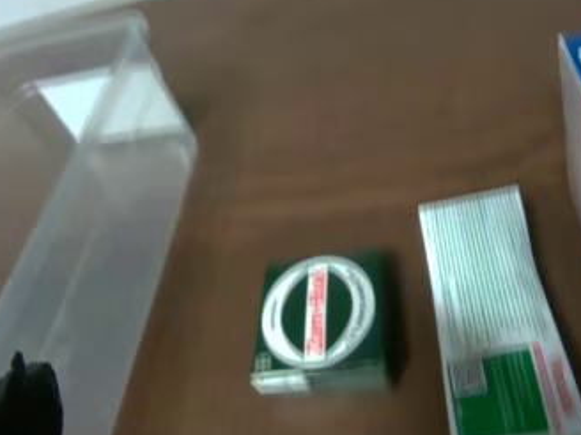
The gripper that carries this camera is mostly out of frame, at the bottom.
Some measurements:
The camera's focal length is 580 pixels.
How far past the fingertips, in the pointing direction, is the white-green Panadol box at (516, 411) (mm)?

93 mm.

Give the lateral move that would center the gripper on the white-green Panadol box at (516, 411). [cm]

Right: 6.5 cm.

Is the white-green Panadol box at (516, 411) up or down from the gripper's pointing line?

Down.

